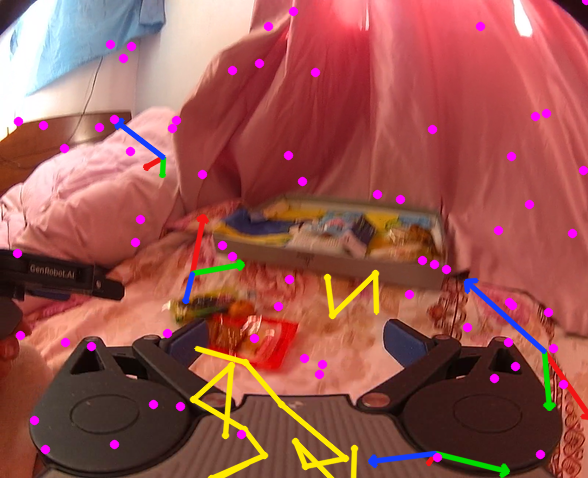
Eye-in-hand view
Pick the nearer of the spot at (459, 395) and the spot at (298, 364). The spot at (459, 395), by the look of it.
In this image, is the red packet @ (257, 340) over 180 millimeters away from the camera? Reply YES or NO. YES.
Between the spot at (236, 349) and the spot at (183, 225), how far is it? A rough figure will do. I get 310 millimeters.
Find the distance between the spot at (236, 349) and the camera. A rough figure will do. Roughly 316 millimeters.
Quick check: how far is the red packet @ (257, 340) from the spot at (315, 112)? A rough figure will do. 538 millimeters
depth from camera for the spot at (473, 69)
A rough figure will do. The camera is 395 millimeters from the spot at (473, 69).
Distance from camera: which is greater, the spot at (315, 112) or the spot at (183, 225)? The more distant is the spot at (315, 112).
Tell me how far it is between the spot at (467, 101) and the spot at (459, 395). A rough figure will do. Best guess: 613 millimeters.
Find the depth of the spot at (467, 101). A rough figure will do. Roughly 427 millimeters from the viewpoint.
